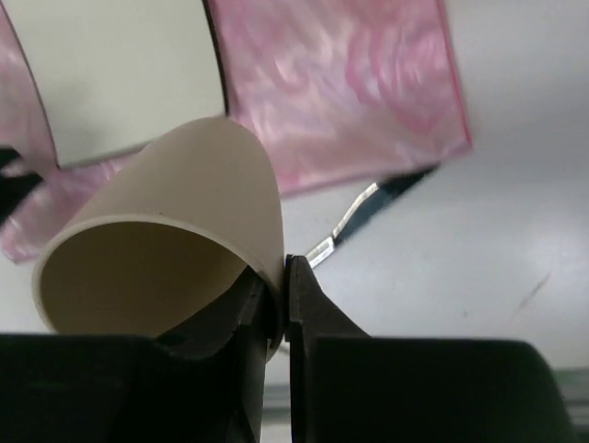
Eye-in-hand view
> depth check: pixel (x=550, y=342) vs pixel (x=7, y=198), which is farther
pixel (x=7, y=198)
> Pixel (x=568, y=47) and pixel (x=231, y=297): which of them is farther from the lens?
pixel (x=568, y=47)
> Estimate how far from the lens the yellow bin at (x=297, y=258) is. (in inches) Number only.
No yellow bin in view.
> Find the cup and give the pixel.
(x=163, y=246)
